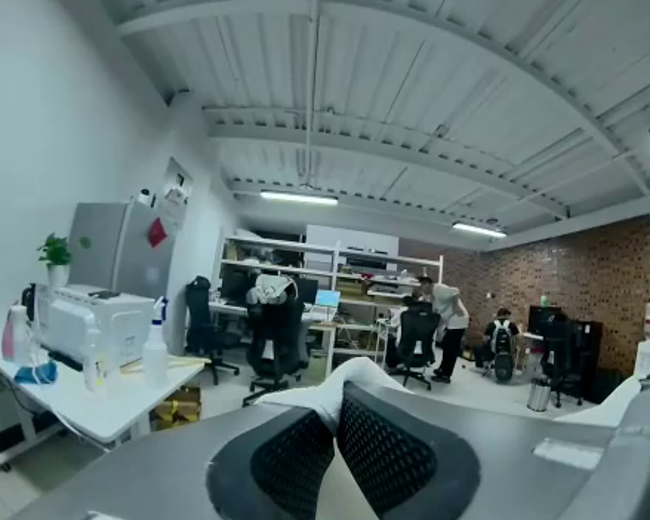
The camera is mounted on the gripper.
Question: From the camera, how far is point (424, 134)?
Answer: about 2092 millimeters

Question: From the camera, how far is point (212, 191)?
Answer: about 3013 millimeters

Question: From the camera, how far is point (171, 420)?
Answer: about 1111 millimeters

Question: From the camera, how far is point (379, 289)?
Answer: about 3749 millimeters

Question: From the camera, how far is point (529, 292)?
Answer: about 3197 millimeters

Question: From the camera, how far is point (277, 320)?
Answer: about 1743 millimeters

